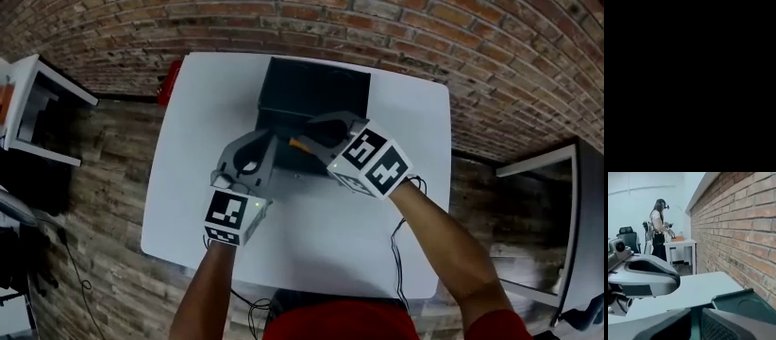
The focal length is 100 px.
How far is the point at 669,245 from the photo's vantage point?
186.3 cm

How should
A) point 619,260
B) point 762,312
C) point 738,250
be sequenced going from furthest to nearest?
point 738,250
point 762,312
point 619,260

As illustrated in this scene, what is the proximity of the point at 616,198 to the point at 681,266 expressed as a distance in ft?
8.557

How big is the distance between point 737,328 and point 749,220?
1.732ft

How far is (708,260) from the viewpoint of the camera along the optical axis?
3.997 feet

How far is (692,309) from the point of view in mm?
235

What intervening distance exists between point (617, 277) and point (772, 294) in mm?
499

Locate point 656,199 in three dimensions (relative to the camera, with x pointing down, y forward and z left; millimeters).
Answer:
(-1482, 2308, 924)

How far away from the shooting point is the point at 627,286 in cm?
11.4

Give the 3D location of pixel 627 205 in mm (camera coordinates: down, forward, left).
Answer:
(-1363, 2200, 1730)

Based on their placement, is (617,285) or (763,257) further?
(763,257)

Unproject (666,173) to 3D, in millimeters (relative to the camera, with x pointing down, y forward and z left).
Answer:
(-2192, 2122, 685)

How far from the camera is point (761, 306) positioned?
0.201m

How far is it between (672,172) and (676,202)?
0.841 meters

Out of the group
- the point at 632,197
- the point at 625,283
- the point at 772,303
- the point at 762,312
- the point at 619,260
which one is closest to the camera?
the point at 625,283

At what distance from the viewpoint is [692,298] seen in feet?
1.246

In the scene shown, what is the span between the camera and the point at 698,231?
1699 millimetres

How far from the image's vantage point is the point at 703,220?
1.324 metres

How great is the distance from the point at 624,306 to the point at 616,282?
7.1 centimetres

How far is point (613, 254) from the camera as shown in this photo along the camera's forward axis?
141mm

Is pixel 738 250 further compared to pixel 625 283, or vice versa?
pixel 738 250

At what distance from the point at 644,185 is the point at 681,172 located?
3.406ft
